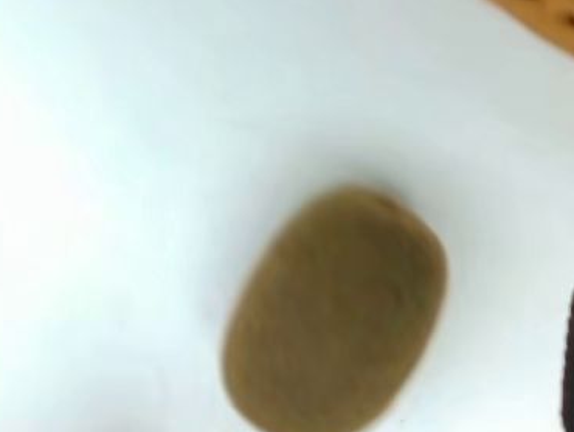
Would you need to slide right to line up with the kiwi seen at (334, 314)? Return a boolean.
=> True
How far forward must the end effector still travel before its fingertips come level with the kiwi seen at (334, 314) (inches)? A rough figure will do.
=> 5
